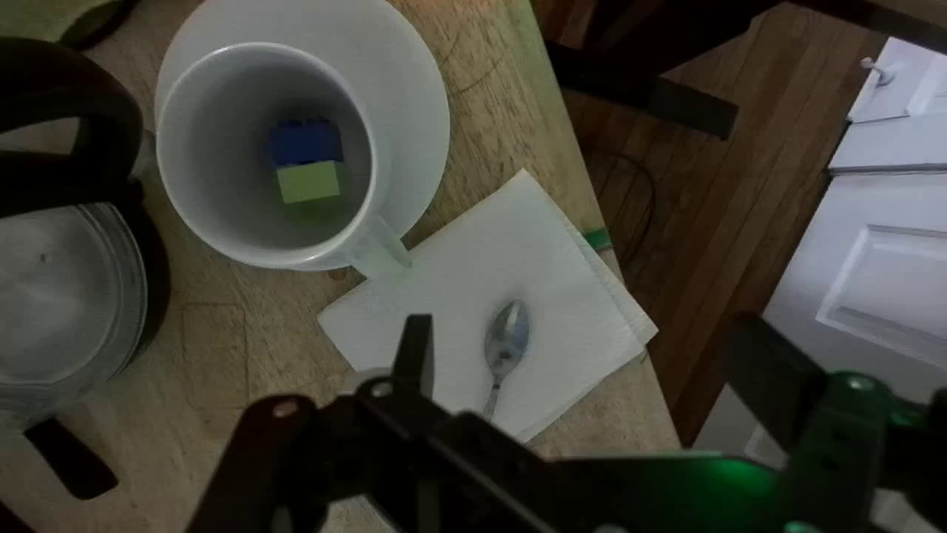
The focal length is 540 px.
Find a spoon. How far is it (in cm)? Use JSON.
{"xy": [509, 337], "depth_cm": 34.4}
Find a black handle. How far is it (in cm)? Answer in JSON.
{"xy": [66, 112], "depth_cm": 22.9}
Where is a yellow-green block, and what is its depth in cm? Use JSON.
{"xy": [309, 181], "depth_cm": 29.8}
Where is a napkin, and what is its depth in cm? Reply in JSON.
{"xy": [473, 296], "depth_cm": 35.5}
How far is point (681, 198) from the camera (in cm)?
123.8
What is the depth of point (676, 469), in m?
0.093
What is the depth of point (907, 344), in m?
0.893
